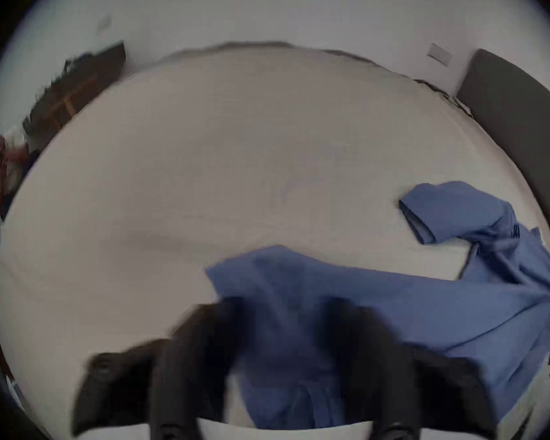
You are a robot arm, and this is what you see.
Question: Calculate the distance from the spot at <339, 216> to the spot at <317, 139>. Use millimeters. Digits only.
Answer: 91

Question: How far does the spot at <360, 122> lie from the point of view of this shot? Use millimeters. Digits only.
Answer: 197

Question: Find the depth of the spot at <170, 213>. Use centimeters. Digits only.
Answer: 11.8

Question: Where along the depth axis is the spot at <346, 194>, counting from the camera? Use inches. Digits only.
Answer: 5.1

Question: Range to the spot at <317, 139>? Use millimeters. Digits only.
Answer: 167

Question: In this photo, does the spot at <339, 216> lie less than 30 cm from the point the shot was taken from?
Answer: yes

